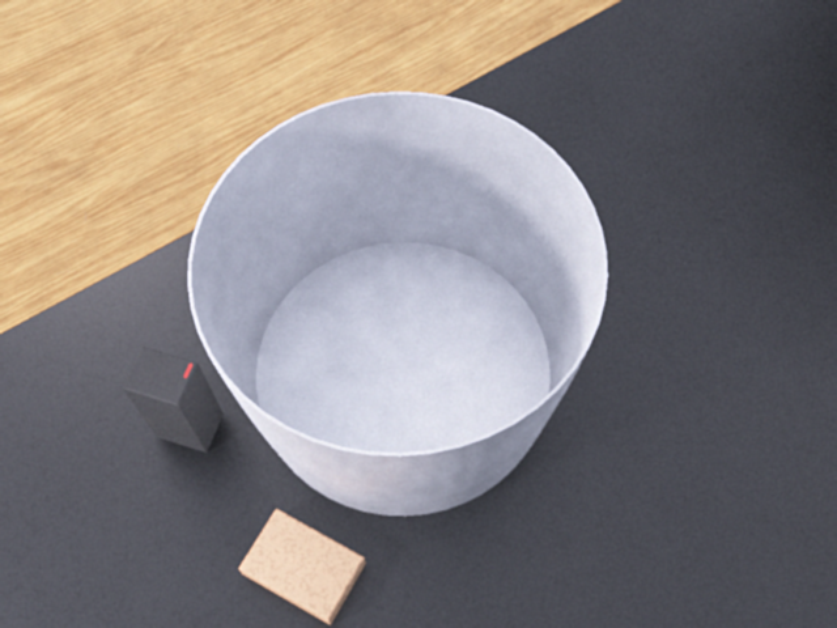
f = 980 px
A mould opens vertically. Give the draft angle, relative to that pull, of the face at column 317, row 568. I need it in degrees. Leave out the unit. 90
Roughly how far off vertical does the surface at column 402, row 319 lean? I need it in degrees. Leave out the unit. 90
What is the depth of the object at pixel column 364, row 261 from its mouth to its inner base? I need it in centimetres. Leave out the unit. 12.2
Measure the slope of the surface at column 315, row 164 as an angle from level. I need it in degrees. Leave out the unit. 85
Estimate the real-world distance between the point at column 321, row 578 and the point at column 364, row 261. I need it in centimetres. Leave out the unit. 18.7
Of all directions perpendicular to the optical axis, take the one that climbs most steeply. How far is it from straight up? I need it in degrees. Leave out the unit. 63
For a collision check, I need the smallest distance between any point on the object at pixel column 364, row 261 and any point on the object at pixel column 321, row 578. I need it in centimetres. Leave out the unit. 1.9
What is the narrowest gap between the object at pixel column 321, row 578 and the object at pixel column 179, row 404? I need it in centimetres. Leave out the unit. 5.4
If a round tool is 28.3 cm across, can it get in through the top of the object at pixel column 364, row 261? No.
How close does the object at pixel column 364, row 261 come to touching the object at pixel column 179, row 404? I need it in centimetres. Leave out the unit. 1.3
